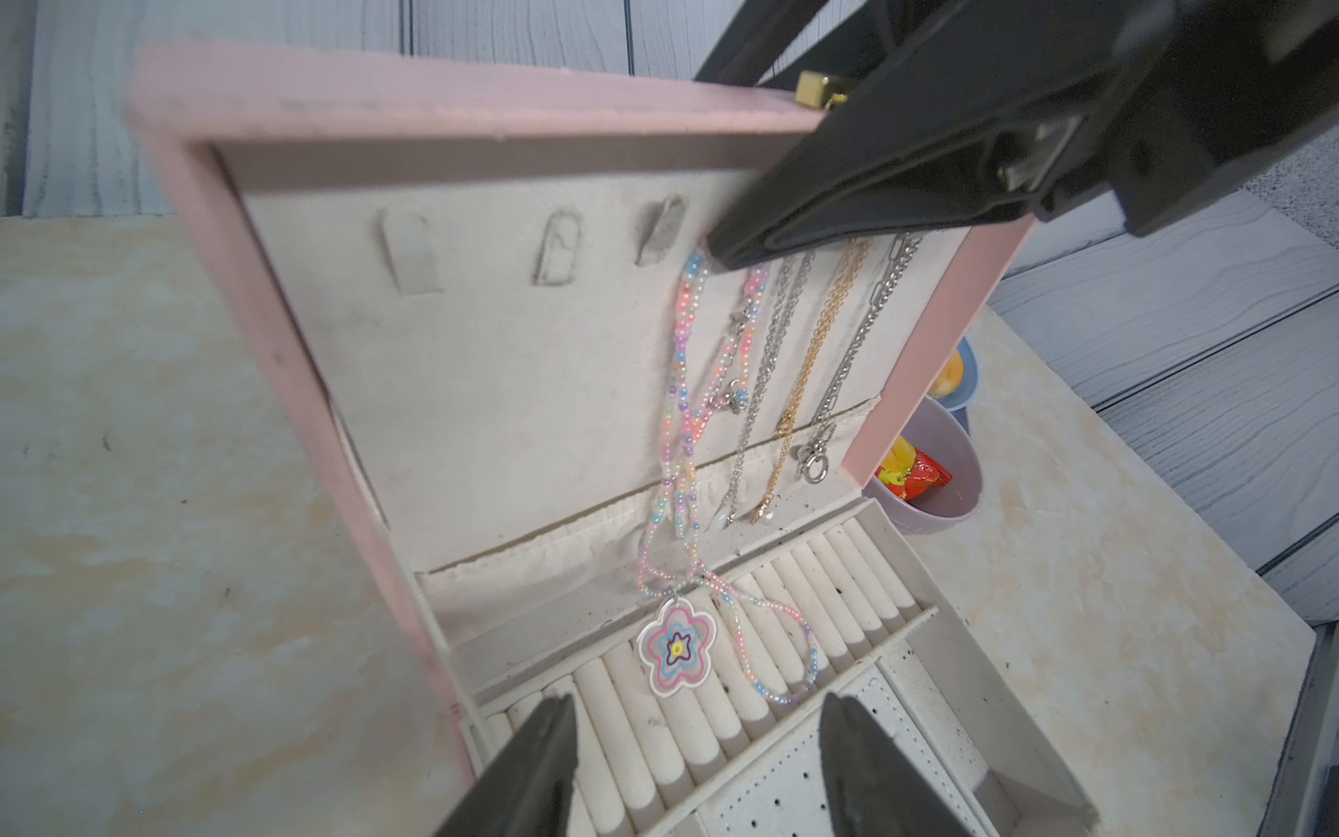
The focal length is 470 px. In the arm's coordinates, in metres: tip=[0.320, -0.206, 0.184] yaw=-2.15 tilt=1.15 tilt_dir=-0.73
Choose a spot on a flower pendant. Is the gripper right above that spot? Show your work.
Flower pendant: pixel (676, 637)
Spot straight below the gripper: (604, 757)
Offset right in the picture ≈ 0.026 m
Offset up in the picture ≈ 0.040 m
Picture right, in the arm's axes = (cos(yaw), sin(yaw)) = (cos(-2.15), sin(-2.15)) = (-0.547, -0.837)
Picture up, in the arm's axes = (-sin(yaw), cos(yaw)) = (0.837, -0.547)
Move = offset right × picture right + offset up × picture up = 0.026 × (-0.547, -0.837) + 0.040 × (0.837, -0.547) = (0.019, -0.044) m
New position = tip + move = (0.320, -0.206) + (0.019, -0.044) = (0.339, -0.250) m
Distance to move = √(0.019² + (-0.044)²) = 0.048 m
Lined up (within 0.02 m)? 0.048 ≥ 0.02, so no
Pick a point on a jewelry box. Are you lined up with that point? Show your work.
Jewelry box: pixel (443, 224)
Spot straight below the gripper: (604, 757)
Offset right in the picture ≈ -0.058 m
Offset up in the picture ≈ 0.060 m
Picture right, in the arm's axes = (cos(yaw), sin(yaw)) = (cos(-2.15), sin(-2.15)) = (-0.547, -0.837)
Picture up, in the arm's axes = (-sin(yaw), cos(yaw)) = (0.837, -0.547)
Move = offset right × picture right + offset up × picture up = -0.058 × (-0.547, -0.837) + 0.060 × (0.837, -0.547) = (0.082, 0.016) m
New position = tip + move = (0.320, -0.206) + (0.082, 0.016) = (0.402, -0.190) m
Distance to move = √(0.082² + 0.016²) = 0.084 m
Lined up (within 0.02 m)? 0.084 ≥ 0.02, so no
